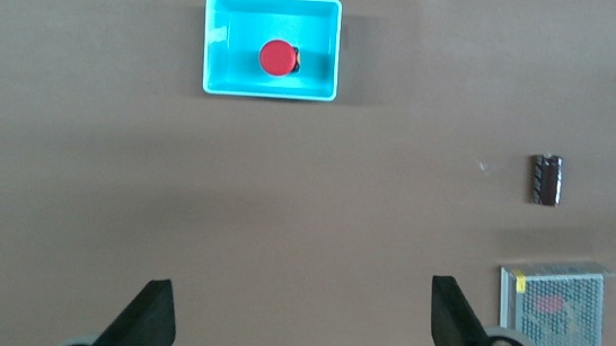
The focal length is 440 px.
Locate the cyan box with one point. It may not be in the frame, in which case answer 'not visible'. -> (222, 40)
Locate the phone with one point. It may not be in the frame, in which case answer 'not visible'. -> not visible
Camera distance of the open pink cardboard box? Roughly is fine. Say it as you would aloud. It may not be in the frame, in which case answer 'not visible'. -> not visible
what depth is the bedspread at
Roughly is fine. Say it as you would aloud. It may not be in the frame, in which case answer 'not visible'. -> not visible
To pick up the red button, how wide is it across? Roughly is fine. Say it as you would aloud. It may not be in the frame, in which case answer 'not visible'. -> four centimetres
